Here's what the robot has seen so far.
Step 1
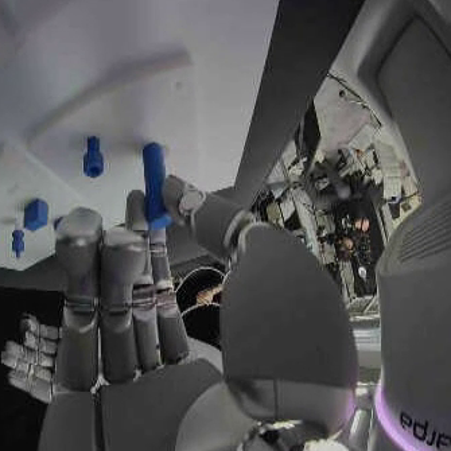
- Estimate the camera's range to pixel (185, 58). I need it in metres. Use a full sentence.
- Pixel (185, 58) sits 0.082 m from the camera.
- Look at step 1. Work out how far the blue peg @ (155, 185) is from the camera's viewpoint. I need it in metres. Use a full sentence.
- The range from the camera to the blue peg @ (155, 185) is 0.113 m.
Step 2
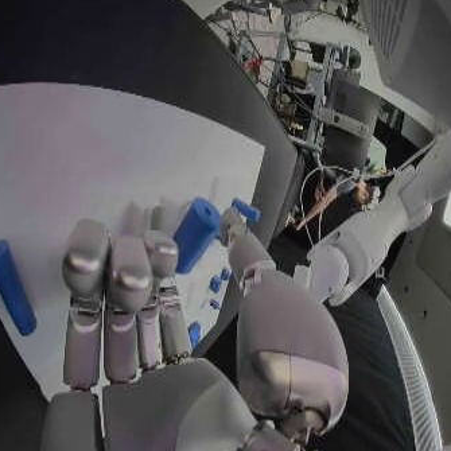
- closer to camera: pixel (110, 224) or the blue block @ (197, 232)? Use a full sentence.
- Comparing how far pixel (110, 224) and the blue block @ (197, 232) are from the camera, the nearer is pixel (110, 224).
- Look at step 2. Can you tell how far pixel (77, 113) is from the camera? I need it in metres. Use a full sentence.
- The depth of pixel (77, 113) is 0.069 m.
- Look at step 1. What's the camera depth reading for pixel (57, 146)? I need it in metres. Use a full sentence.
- The camera's distance to pixel (57, 146) comes out to 0.079 m.
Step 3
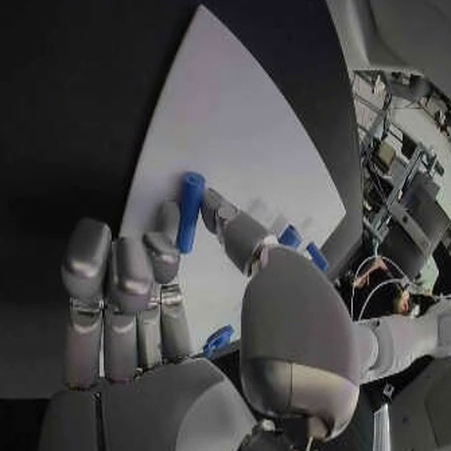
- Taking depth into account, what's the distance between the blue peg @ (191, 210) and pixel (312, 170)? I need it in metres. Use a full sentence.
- The direct distance between the blue peg @ (191, 210) and pixel (312, 170) works out to 0.135 m.
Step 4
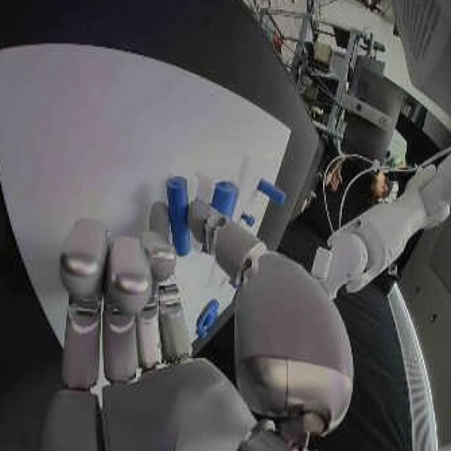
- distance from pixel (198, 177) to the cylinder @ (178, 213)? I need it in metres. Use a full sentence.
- In the real scene, pixel (198, 177) and the cylinder @ (178, 213) are separated by 0.040 m, point to point.
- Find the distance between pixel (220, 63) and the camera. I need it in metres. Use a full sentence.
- The distance from the camera to pixel (220, 63) is 0.125 m.
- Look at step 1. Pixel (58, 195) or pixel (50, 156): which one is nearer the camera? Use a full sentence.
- Looking at pixel (58, 195) and pixel (50, 156), the camera sits closer to pixel (50, 156).
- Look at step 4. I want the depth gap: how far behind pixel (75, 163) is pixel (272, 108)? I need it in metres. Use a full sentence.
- The depth of pixel (272, 108) exceeds that of pixel (75, 163) by 0.153 m.
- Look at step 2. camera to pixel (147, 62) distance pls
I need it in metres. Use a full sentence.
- By my estimate, pixel (147, 62) is 0.096 m from the camera.
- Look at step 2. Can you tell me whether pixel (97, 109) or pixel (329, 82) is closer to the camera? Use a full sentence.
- Of pixel (97, 109) and pixel (329, 82), the one in front from the camera's view is pixel (97, 109).
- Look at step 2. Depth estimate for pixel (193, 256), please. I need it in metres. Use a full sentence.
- The distance from the camera to pixel (193, 256) is 0.160 m.
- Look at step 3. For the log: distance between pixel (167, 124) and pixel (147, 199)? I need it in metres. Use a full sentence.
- The distance of pixel (167, 124) from pixel (147, 199) is about 0.040 m.
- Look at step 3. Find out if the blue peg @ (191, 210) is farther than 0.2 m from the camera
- No.
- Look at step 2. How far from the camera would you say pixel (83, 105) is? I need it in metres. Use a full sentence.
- From where the picture was taken, pixel (83, 105) is about 0.071 m away.
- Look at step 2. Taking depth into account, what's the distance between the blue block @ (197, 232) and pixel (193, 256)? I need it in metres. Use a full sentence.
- The distance of the blue block @ (197, 232) from pixel (193, 256) is about 0.021 m.
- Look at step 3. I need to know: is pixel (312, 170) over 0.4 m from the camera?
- No.
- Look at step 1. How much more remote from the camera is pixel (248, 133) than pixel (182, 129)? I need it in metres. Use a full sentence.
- Behind pixel (182, 129), at a greater camera distance, sits pixel (248, 133), by 0.039 m.
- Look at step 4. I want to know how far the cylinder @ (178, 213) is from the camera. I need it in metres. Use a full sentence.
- The picture puts the cylinder @ (178, 213) at a depth of 0.127 m.
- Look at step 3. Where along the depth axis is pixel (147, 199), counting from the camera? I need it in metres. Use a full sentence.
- Looking through the camera, pixel (147, 199) is about 0.106 m away.
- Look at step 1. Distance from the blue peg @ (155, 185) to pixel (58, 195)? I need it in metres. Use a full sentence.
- The Euclidean distance from pixel (58, 195) to the blue peg @ (155, 185) measures 0.096 m.
